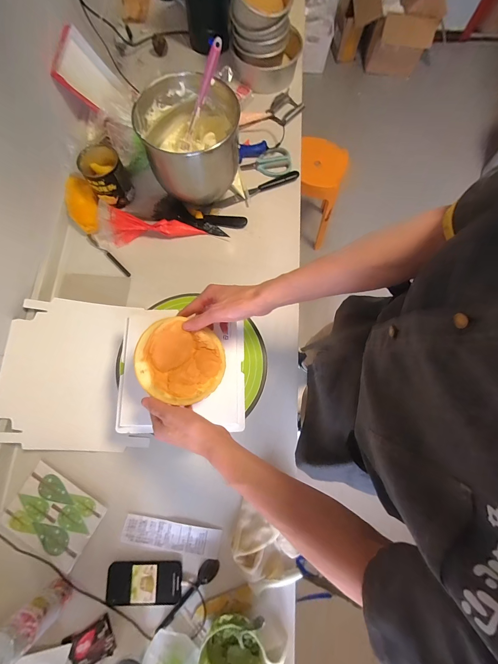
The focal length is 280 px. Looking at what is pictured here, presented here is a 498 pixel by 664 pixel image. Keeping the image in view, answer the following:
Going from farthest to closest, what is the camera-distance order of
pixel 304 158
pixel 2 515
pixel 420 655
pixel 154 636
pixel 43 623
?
pixel 304 158, pixel 2 515, pixel 154 636, pixel 43 623, pixel 420 655

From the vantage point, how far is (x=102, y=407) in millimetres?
644

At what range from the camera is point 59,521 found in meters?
0.582

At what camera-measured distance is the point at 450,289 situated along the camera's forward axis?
0.254 metres

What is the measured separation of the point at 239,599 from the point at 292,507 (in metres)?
0.399

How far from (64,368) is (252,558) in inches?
22.93

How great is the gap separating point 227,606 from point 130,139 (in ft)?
3.738

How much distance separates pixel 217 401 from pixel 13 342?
492mm

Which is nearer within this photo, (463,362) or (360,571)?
(463,362)

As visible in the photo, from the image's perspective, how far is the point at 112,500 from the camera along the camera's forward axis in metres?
0.591

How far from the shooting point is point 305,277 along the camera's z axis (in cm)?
39.9

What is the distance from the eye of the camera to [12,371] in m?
0.613

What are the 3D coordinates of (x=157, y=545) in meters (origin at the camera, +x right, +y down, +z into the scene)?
(-0.193, 0.450, 0.575)

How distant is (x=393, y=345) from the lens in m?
0.320

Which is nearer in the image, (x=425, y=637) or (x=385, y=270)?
(x=425, y=637)

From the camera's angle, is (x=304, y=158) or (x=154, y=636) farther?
(x=304, y=158)

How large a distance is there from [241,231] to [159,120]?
31.6 cm

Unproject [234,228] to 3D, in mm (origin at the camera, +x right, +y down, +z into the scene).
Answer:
(-39, -281, 791)

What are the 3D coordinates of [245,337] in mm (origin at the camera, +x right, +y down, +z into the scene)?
(-8, 12, 570)

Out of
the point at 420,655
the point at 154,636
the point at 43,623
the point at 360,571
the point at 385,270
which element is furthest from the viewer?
the point at 154,636

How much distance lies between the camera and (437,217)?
0.330 metres

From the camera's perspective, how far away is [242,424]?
518mm

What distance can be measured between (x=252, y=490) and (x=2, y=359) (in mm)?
620
